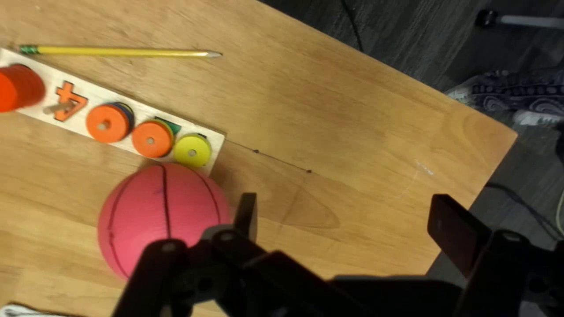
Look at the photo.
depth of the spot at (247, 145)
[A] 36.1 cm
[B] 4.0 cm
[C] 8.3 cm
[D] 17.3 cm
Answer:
[A] 36.1 cm
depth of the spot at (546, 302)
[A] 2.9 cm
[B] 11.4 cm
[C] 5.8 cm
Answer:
[B] 11.4 cm
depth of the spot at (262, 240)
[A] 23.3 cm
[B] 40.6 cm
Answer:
[B] 40.6 cm
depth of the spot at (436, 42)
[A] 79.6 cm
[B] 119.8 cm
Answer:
[B] 119.8 cm
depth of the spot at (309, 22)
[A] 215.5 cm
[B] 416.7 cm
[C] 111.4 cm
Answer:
[C] 111.4 cm
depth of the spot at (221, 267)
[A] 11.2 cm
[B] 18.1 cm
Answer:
[A] 11.2 cm
